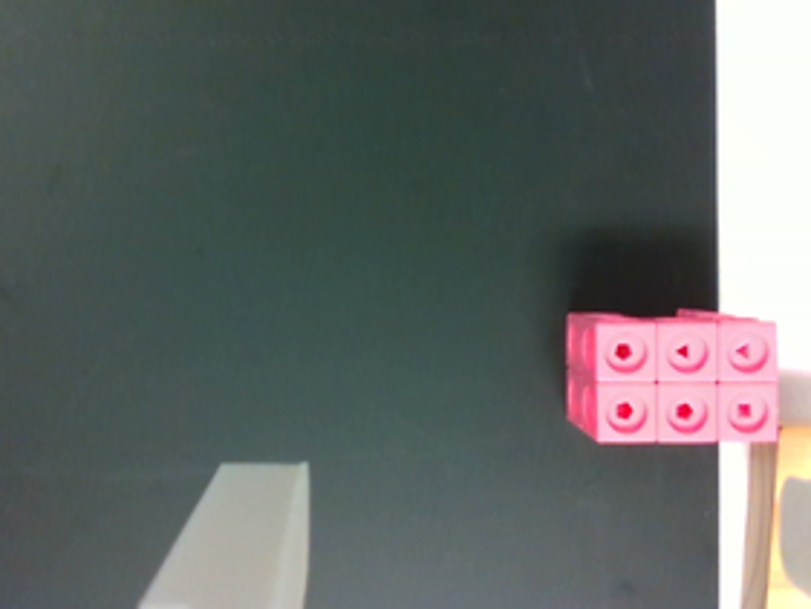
The distance from the camera to the pink block @ (688,405) is 29.4 centimetres.
Side to side, the width of the pink block @ (688,405) is about 1.8 centimetres.
